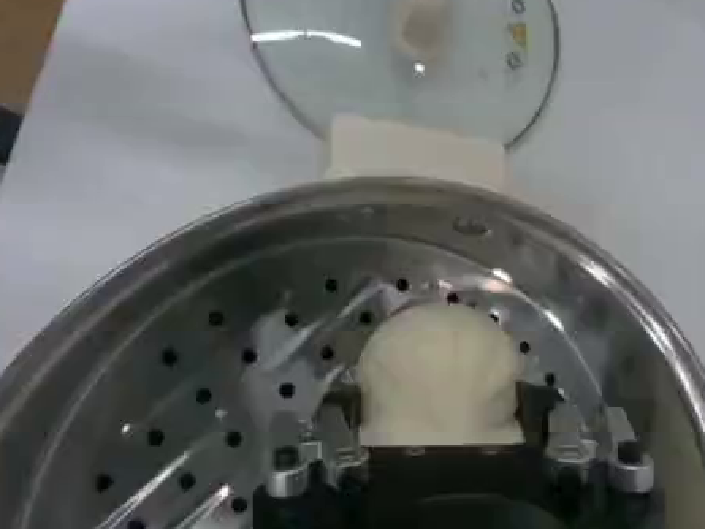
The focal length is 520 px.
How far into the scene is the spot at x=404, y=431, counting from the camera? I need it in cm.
17.4 cm
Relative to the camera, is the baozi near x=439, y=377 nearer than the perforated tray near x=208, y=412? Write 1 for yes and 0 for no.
1
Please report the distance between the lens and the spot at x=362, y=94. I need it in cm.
42.7 cm
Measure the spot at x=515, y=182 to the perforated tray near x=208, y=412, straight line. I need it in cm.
32.1 cm
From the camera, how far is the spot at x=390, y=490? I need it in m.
0.120 m
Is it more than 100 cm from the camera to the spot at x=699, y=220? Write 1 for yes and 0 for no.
0
